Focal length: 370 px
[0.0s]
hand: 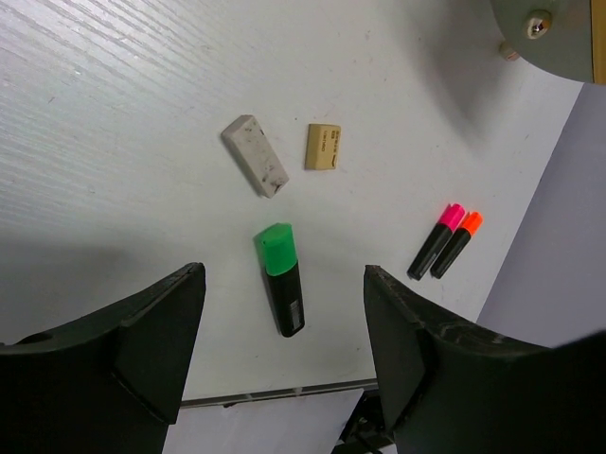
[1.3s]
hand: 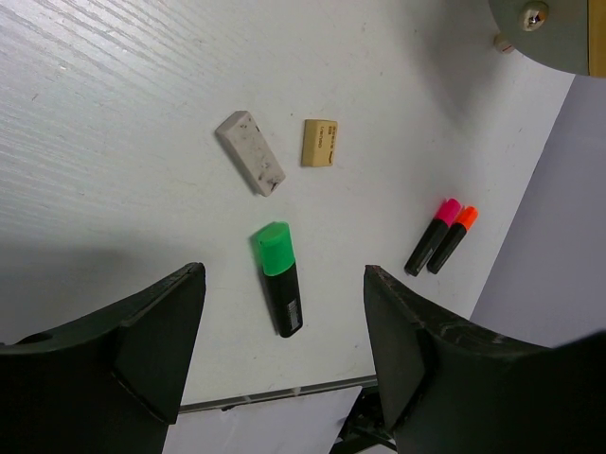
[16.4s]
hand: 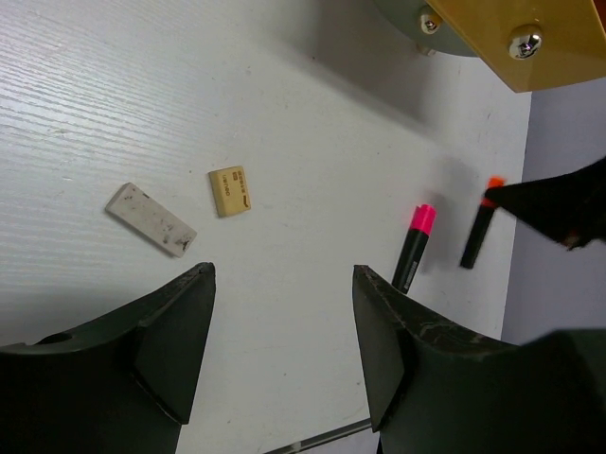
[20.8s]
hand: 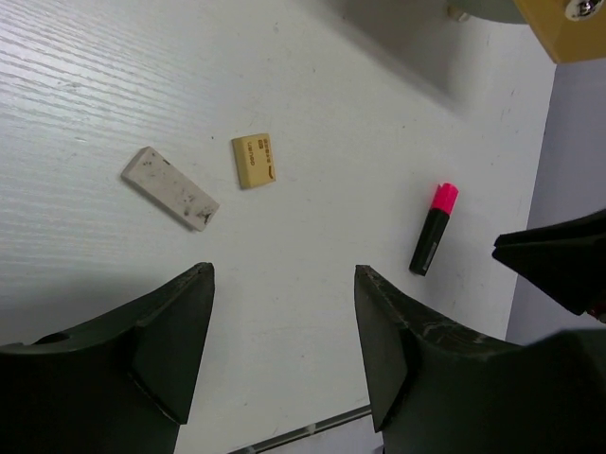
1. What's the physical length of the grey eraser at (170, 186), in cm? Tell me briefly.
I'd guess 5.5 centimeters.
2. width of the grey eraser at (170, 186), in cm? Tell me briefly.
Roughly 2.1 centimeters.
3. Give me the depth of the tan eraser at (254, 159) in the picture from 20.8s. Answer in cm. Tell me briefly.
Around 23.8 centimeters.
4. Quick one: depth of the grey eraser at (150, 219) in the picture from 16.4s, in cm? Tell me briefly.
Looks like 22.6 centimeters.
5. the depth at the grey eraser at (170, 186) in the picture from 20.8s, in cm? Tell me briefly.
Maybe 20.6 centimeters.
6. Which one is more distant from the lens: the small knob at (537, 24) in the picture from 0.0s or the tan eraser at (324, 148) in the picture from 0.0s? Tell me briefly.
I'd go with the small knob.
